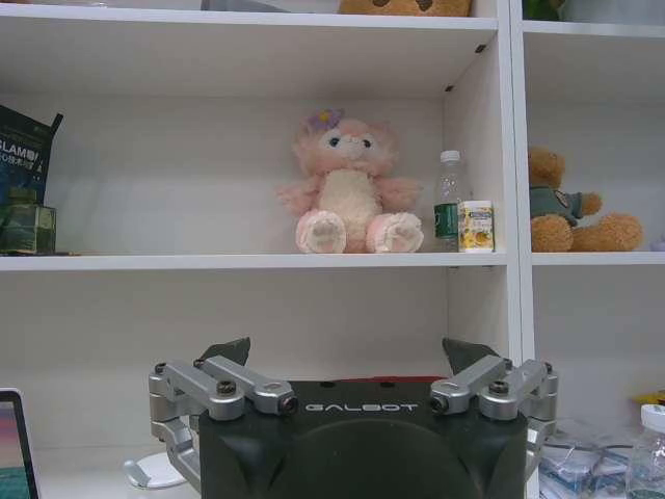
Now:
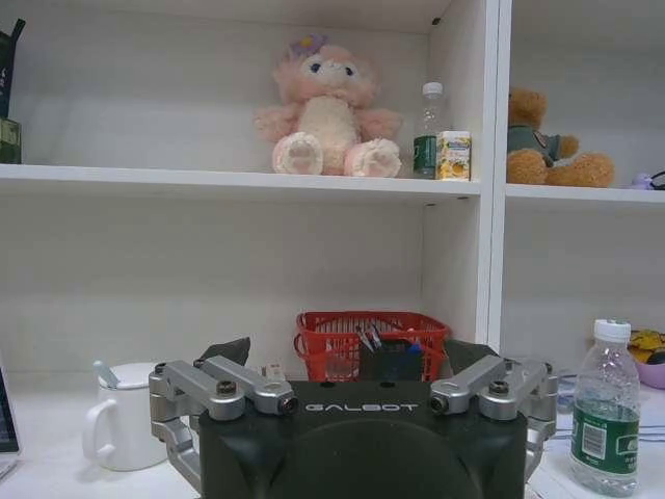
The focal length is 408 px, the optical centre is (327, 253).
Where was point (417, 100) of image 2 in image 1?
[435, 165]
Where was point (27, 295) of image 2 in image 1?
[57, 371]
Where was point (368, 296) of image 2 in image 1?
[394, 361]
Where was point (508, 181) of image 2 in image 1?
[534, 249]
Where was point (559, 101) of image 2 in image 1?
[577, 156]
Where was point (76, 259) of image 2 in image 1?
[104, 333]
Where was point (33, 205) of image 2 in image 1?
[65, 281]
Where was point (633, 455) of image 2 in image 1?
out of view
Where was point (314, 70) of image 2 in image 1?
[333, 144]
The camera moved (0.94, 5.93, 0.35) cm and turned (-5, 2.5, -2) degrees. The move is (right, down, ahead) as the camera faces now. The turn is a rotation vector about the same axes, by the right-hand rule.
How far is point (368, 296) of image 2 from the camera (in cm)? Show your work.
In image 1: (394, 361)
Lens distortion: small
Corrected for the turn = (394, 361) rotated by (5, -2.5, 2) degrees = (372, 325)
Shift in y = 325 − 296 = 29 px
Pixels from centre = 325 − 253 = 72 px
Depth = (focal length × move down − pixels from centre × move ahead) / shift = (408 × 5.93 − 72 × 0.35) / 29 = (2419.44 − 25.2) / 29 = 2394.24 / 29 = 82.6 cm
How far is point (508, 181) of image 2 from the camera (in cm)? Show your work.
In image 1: (534, 249)
Lens distortion: small
Corrected for the turn = (534, 249) rotated by (5, -2.5, 2) degrees = (513, 221)
Shift in y = 221 − 181 = 40 px
Pixels from centre = 221 − 253 = -32 px
Depth = (focal length × move down − pixels from centre × move ahead) / shift = (408 × 5.93 − (-32) × 0.35) / 40 = (2419.44 − (-11.2)) / 40 = 2430.64 / 40 = 60.8 cm
